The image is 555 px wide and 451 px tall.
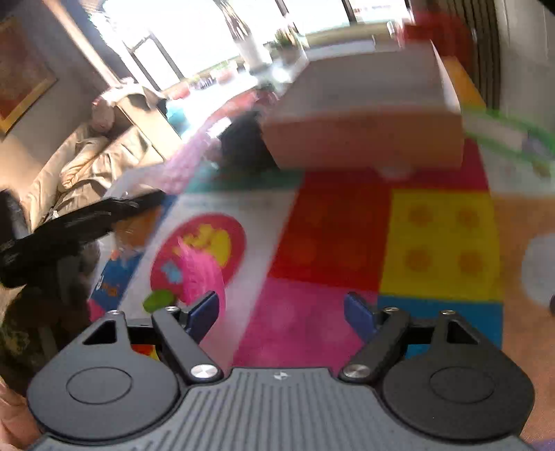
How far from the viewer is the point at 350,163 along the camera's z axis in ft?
0.875

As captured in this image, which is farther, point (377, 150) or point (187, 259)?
point (187, 259)

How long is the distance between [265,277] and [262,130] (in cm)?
16.1

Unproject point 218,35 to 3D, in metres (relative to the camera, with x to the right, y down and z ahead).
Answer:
(-0.839, -2.657, 2.584)

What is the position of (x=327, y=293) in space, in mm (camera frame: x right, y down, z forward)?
(37, 45, 202)

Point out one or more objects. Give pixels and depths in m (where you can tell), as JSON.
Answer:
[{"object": "mat", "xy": [347, 243], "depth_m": 0.221}, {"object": "pink mesh basket", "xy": [200, 273]}, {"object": "box", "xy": [364, 138], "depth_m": 0.237}, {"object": "sofa", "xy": [93, 156], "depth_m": 1.330}]

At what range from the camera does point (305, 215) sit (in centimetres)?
25.9

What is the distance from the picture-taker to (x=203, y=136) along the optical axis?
482 mm

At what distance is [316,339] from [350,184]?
0.519 ft

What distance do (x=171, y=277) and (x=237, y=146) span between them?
7.31 inches

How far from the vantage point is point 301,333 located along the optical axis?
0.627 feet

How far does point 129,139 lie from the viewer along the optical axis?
1378mm

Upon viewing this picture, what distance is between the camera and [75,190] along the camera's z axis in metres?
1.161

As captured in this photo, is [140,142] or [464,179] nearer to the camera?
[464,179]

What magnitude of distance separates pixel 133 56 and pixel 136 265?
477.3cm

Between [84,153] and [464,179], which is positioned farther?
[84,153]

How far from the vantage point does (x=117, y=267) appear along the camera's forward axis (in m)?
0.350

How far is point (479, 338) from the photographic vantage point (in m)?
0.062
